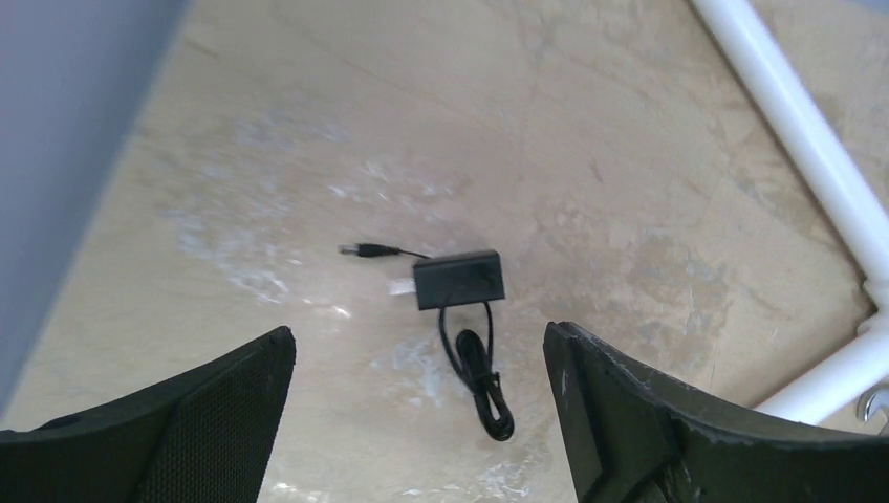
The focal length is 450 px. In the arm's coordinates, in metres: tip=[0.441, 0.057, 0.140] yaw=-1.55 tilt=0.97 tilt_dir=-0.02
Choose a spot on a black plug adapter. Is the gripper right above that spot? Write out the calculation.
Black plug adapter: at (458, 280)
Going straight down, the gripper lands at: (421, 322)
Error right in the image ≈ 0.018 m
Error up in the image ≈ 0.023 m
Image right, in the arm's axes = (cos(yaw), sin(yaw)) = (cos(-1.55), sin(-1.55)) = (0.021, -1.000)
Image up, in the arm's axes = (-sin(yaw), cos(yaw)) = (1.000, 0.021)
Move = error right × image right + error up × image up = 0.018 × (0.021, -1.000) + 0.023 × (1.000, 0.021) = (0.023, -0.018) m
Goal = tip + move = (0.441, 0.057) + (0.023, -0.018) = (0.464, 0.039) m
Length of the move = √(0.023² + (-0.018)²) = 0.029 m
Lined up (within 0.02 m)? 0.029 ≥ 0.02, so no
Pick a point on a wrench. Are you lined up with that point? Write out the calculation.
Wrench: at (868, 402)
Going straight down, the gripper lands at: (421, 322)
Error right in the image ≈ 0.290 m
Error up in the image ≈ -0.051 m
Image right, in the arm's axes = (cos(yaw), sin(yaw)) = (cos(-1.55), sin(-1.55)) = (0.021, -1.000)
Image up, in the arm's axes = (-sin(yaw), cos(yaw)) = (1.000, 0.021)
Move = error right × image right + error up × image up = 0.290 × (0.021, -1.000) + (-0.051) × (1.000, 0.021) = (-0.045, -0.291) m
Goal = tip + move = (0.441, 0.057) + (-0.045, -0.291) = (0.396, -0.234) m
Length of the move = √((-0.045)² + (-0.291)²) = 0.294 m
Lined up (within 0.02 m)? 0.294 ≥ 0.02, so no
